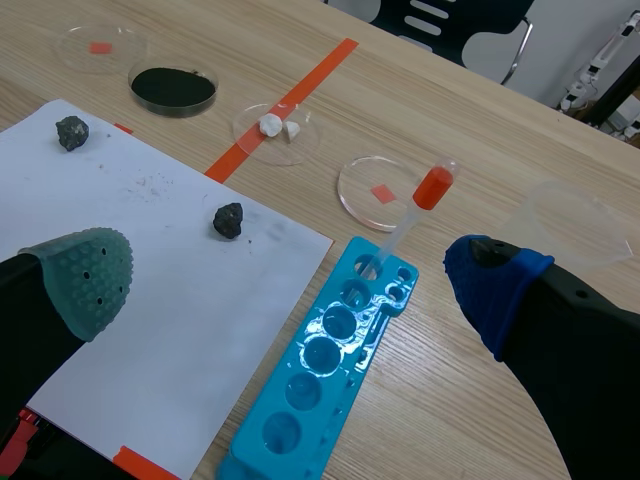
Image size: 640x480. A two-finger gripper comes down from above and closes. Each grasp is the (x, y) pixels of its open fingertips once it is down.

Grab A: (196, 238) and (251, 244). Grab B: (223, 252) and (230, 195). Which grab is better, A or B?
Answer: B

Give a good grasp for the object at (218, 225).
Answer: [[201, 219], [253, 225]]

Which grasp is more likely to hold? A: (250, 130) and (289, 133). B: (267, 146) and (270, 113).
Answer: B

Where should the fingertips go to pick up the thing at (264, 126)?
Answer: [[267, 152], [273, 109]]

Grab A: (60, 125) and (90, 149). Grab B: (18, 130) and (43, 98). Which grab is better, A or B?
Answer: A

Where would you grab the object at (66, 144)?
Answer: [[42, 151], [102, 121]]

